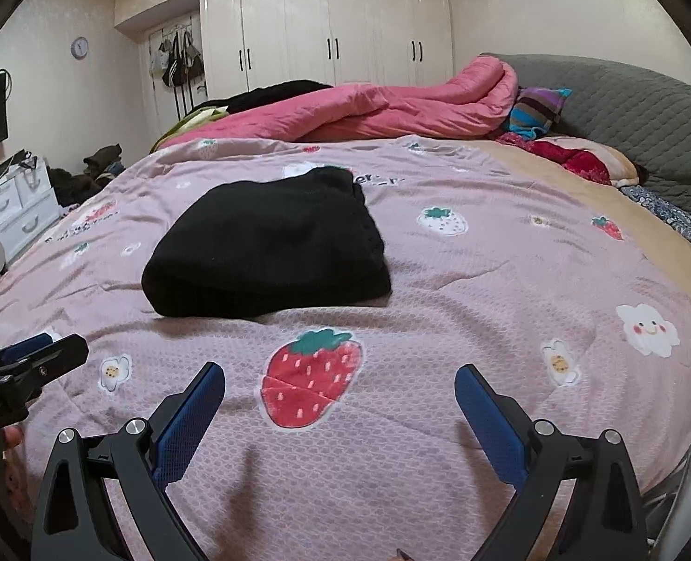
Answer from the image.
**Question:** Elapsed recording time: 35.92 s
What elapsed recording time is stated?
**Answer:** The stated elapsed recording time is 35.92 s.

**Question:** How far off is the rumpled pink quilt seen at x=366, y=112 from whoever took this picture in mm? Leave out the unit.
**Answer:** 942

**Question:** What depth would a depth sensor at the camera report for the surface at x=178, y=257 in mm? Leave out the unit.
**Answer:** 184

**Question:** depth check: the striped pillow seen at x=538, y=110 vs the folded black garment seen at x=268, y=252, which is farther
**Answer:** striped pillow

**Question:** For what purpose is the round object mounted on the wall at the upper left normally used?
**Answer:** Telling the time

**Question:** The pink strawberry-print bedspread seen at x=482, y=284 closer than 150 mm to the lens?
**Answer:** No

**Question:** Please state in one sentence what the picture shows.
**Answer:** The picture shows a folded black garment lying on a bed, with two gripper fingers in the foreground.

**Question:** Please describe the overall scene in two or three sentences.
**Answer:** The scene is a bedroom containing a large bed covered with a pale pink, strawberry-print spread, on which a folded black item of cloth rests. A bright pink quilt is bunched up toward the far side, near a grey padded headboard and a striped pillow. White cupboards and a small wall clock are visible in the background, while dark gripper fingers with blue pads extend into the foreground.

